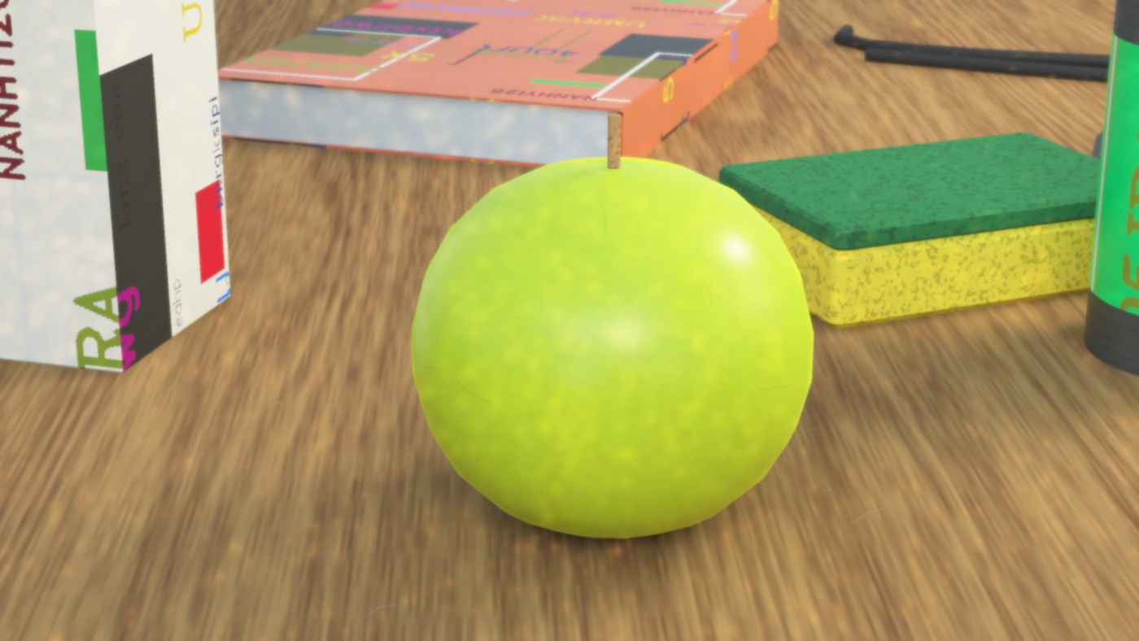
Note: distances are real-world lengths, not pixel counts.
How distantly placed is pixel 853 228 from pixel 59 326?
0.637 ft

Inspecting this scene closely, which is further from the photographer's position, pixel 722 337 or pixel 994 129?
pixel 994 129

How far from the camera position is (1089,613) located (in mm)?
357

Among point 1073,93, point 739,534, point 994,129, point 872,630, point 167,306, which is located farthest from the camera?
point 1073,93

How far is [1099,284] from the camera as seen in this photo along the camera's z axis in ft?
1.564

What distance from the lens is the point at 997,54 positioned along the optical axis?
2.621ft

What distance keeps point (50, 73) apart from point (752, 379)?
189 mm

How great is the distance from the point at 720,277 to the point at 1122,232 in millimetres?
153

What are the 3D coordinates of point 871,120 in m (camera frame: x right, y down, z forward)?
(0.108, -0.072, 0.709)

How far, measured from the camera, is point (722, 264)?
1.165 feet

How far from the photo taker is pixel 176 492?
1.331 feet

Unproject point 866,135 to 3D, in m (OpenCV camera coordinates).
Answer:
(0.103, -0.065, 0.689)

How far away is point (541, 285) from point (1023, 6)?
0.625 m

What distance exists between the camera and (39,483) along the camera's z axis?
0.410 metres

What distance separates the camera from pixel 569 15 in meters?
0.780

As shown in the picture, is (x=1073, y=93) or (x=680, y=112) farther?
(x=1073, y=93)

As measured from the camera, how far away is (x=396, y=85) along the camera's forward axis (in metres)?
0.662
